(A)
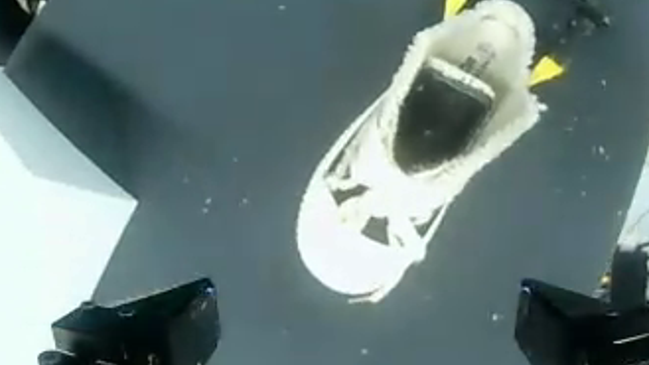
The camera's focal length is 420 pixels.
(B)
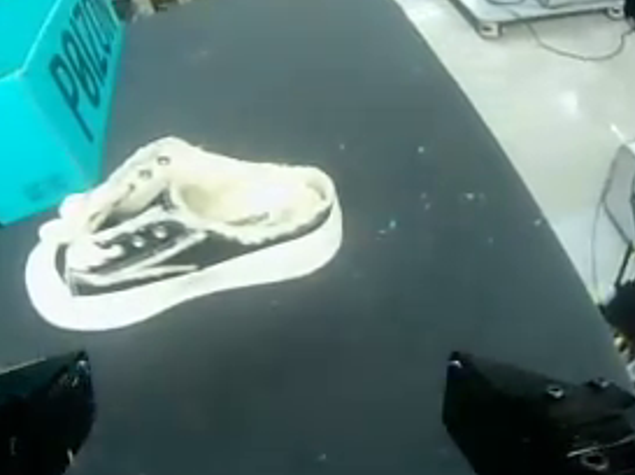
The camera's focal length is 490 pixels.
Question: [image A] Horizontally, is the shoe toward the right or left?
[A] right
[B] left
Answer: [A] right

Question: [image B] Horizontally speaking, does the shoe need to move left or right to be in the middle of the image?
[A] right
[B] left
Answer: [A] right

